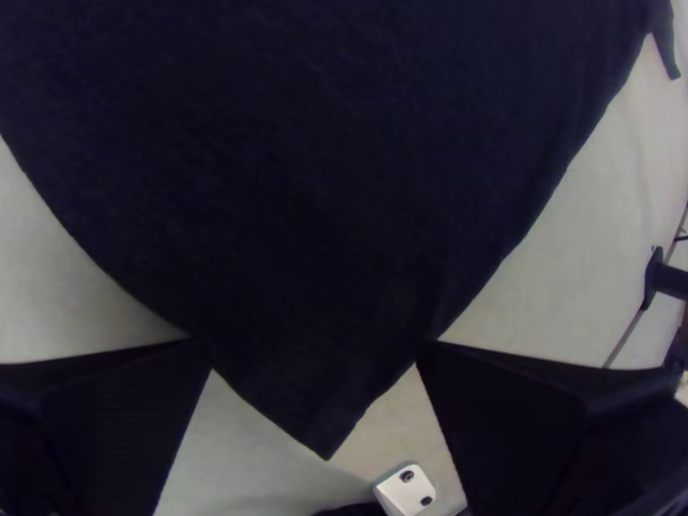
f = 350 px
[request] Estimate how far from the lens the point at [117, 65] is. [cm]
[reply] I'd say 8.0 centimeters.
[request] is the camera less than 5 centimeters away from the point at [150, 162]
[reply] no
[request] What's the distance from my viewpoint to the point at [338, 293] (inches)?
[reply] The camera is 4.9 inches from the point at [338, 293].
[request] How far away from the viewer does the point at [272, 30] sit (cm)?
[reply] Roughly 9.6 centimeters from the viewpoint.
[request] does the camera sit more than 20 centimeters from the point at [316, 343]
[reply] no
